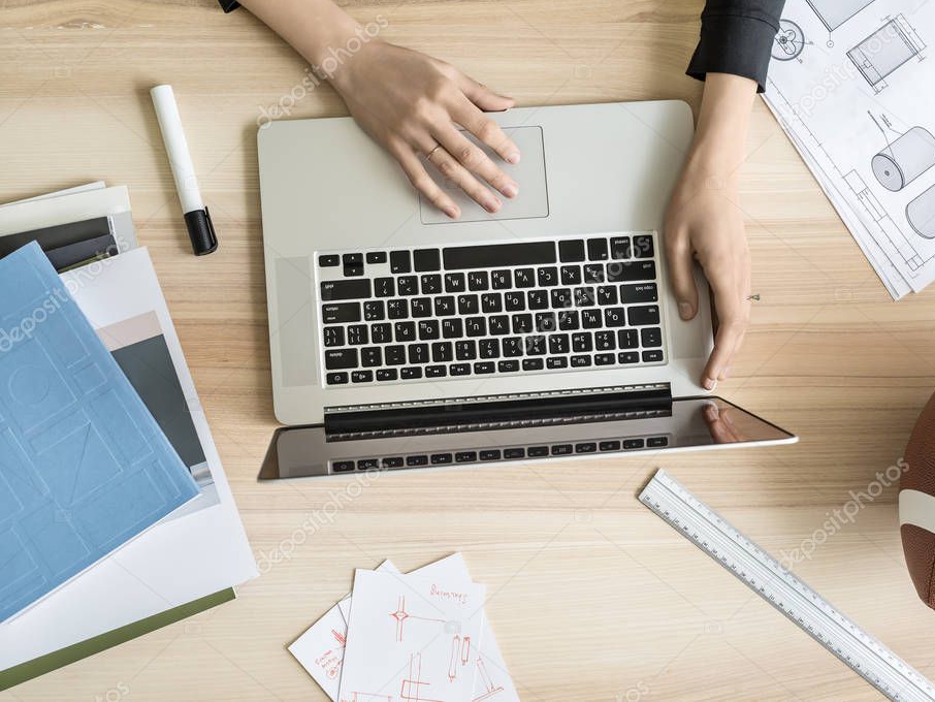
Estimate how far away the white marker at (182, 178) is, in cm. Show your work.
Edge pixels: (160, 84), (207, 254)
True size across the view: about 19.6 cm
Apparent size = sqrt((207 - 160)^2 + (254 - 84)^2) = 176 px
Focal length: about 670 px
Depth = focal length * true size / apparent size = 670 * 19.6 / 176 = 74.6 cm
